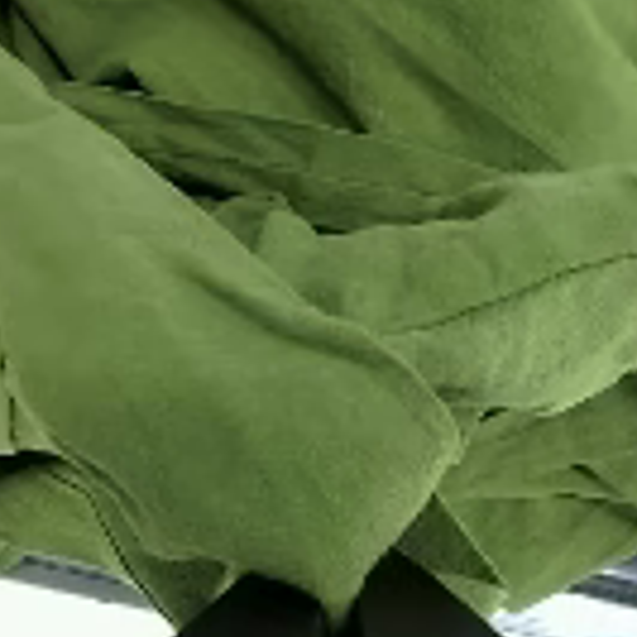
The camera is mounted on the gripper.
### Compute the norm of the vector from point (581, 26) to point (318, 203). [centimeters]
It comes to 8.9 centimetres.

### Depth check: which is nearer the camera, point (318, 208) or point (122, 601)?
point (318, 208)

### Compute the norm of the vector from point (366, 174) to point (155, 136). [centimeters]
They're about 6.3 centimetres apart.

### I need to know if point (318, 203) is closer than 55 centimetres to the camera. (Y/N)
Y

